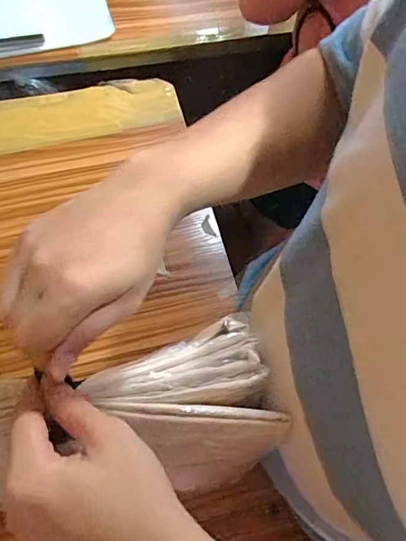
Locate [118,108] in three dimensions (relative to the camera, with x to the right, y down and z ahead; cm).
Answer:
(-12.9, -24.7, 69.3)

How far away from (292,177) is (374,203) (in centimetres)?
16.0

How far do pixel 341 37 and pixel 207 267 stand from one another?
0.32m

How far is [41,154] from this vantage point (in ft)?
2.12

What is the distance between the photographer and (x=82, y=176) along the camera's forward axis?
2.099 feet

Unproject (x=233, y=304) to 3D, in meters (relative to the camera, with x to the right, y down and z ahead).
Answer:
(0.036, 0.041, 0.576)

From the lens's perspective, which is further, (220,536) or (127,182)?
(220,536)

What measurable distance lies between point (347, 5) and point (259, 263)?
315mm

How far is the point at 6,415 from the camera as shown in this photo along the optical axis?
31.2 cm

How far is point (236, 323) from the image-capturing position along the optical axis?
367 millimetres

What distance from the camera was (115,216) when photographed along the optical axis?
295 mm

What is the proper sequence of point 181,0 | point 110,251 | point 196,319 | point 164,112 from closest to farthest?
point 110,251
point 196,319
point 164,112
point 181,0

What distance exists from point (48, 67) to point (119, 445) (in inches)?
26.15

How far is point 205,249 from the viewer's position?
1.966 ft

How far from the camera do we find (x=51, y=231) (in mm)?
283

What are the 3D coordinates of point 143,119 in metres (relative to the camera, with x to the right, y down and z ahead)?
(-0.091, -0.228, 0.686)

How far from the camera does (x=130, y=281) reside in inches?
11.38

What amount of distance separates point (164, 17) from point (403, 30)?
0.65 m

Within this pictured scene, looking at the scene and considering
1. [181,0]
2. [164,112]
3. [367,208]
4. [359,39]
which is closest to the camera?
[367,208]

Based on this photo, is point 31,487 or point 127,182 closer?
point 31,487

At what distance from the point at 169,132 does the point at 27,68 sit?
268 mm

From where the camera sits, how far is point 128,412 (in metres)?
0.32

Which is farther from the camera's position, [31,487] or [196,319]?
[196,319]
